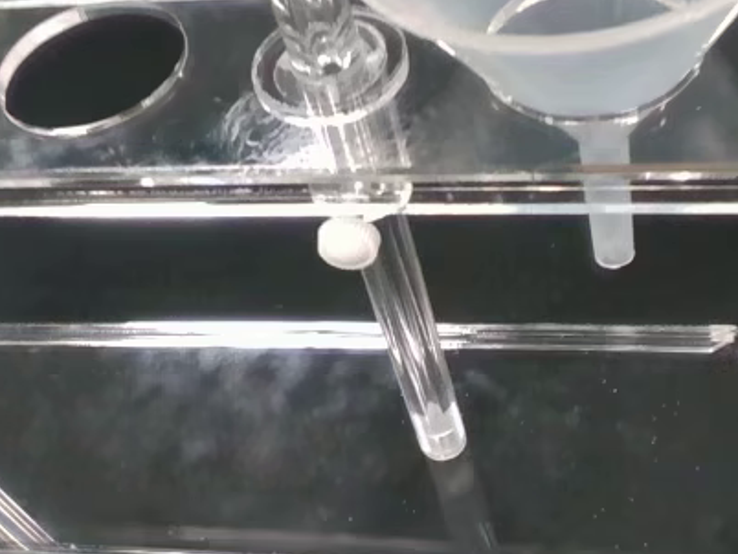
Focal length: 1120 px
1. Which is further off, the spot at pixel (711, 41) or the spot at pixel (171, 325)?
spot at pixel (171, 325)
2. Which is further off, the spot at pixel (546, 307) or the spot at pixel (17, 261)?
spot at pixel (17, 261)
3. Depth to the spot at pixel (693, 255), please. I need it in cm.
40.8
